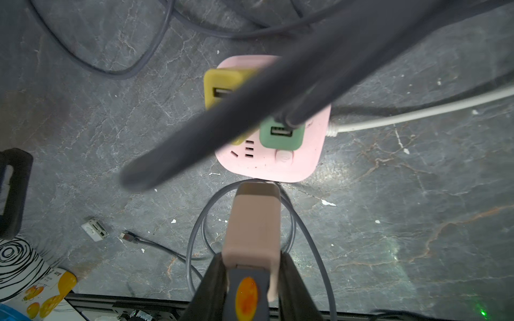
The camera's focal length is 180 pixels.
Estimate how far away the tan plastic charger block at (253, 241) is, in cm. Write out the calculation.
Real size ≈ 2.5 cm
Endpoints: (225, 239), (279, 243)
Size in the image = √((279 − 225)² + (243 − 239)²) = 54 px
Distance from the camera = focal length × real size / size in the image = 180 × 2.5 / 54 = 8.3 cm
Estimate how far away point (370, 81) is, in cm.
14.6
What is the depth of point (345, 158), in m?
0.18
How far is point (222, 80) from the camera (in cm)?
9.9
